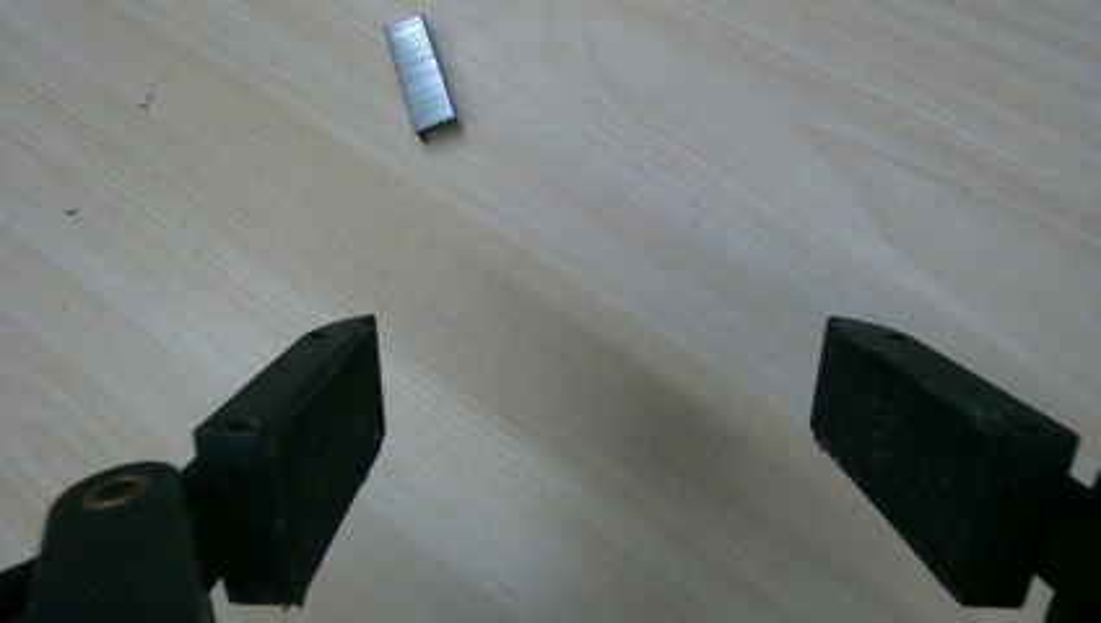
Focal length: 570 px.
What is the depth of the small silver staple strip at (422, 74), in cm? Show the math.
Actual size: about 1.2 cm
Edges: (401, 81), (441, 68)
Size in the image = sqrt((441 - 401)^2 + (81 - 68)^2) = 42 px
Depth = focal length * actual size / size in the image = 570 * 1.2 / 42 = 16.3 cm
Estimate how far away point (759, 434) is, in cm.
14.1
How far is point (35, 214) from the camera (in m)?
0.180
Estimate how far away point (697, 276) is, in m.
0.149
